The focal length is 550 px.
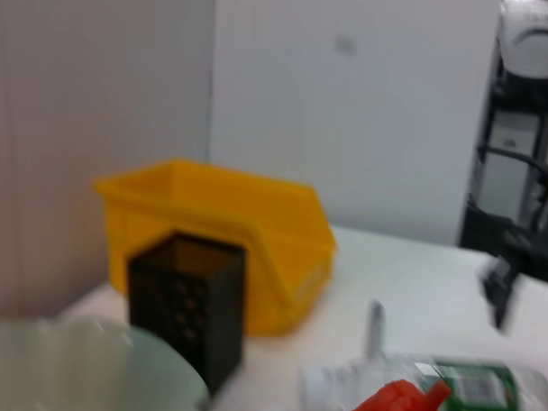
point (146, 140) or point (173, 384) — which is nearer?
point (173, 384)

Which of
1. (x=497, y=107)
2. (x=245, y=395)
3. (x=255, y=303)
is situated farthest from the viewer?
(x=497, y=107)

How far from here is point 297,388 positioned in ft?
1.495

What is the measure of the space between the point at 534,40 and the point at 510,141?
1.514 feet

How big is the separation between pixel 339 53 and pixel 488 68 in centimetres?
20.4

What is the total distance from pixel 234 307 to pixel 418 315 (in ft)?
0.804

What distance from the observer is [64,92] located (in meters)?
0.538

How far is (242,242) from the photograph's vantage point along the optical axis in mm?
485

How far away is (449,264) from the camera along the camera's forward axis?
0.732m

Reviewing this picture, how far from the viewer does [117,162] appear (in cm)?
64.1

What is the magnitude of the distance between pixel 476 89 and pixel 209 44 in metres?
0.384

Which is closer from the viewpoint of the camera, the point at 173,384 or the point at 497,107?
the point at 173,384

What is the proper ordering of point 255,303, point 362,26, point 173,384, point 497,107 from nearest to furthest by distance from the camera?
point 173,384 < point 255,303 < point 362,26 < point 497,107

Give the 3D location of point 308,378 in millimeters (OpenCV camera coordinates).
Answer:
(25, 125, 399)

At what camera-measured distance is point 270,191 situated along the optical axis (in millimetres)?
605

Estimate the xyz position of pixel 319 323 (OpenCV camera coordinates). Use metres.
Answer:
(0.046, 0.120, 0.560)

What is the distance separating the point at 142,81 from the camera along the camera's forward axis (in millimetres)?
663

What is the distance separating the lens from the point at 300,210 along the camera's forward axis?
59.4 centimetres

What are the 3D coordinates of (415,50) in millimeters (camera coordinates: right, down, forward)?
(196, -216, 771)

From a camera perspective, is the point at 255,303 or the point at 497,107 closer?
the point at 255,303

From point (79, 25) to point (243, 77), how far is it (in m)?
0.319

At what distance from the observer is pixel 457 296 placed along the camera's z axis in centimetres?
64.3

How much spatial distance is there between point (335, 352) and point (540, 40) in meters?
1.900
